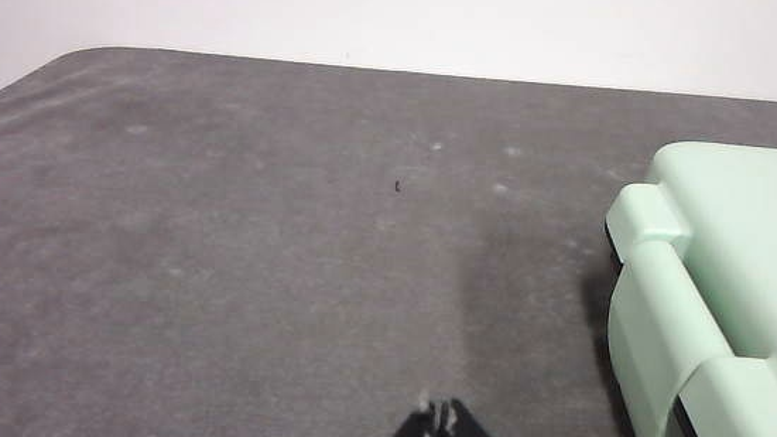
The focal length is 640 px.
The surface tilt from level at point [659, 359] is 89°.
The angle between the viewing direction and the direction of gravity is 61°.
